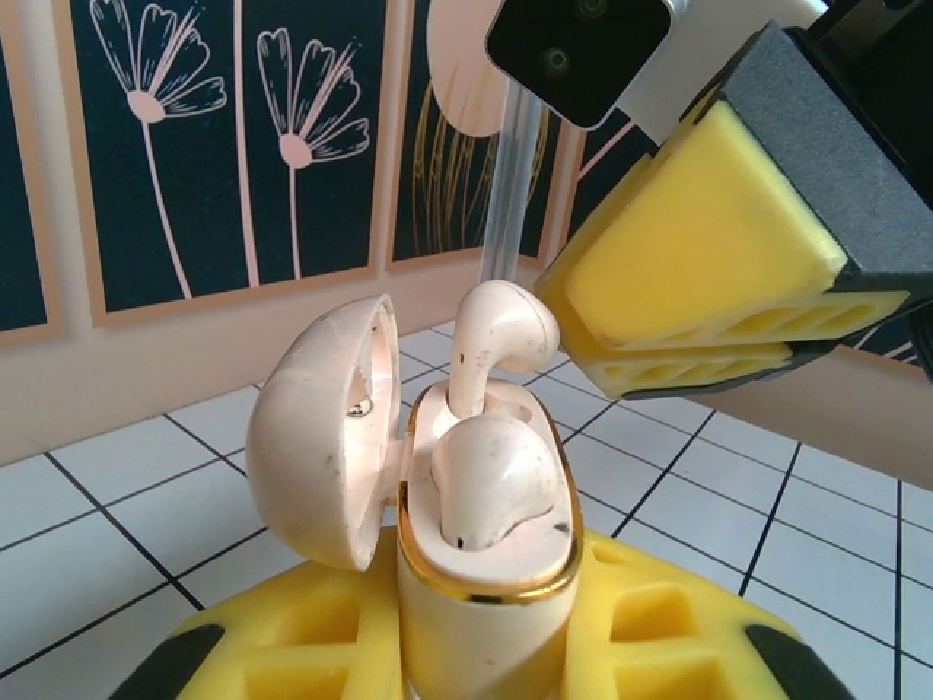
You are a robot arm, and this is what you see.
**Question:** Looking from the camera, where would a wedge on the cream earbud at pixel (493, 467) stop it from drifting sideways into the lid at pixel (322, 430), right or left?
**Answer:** left

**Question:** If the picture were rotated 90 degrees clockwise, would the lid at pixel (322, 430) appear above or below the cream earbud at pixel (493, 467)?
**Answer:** above

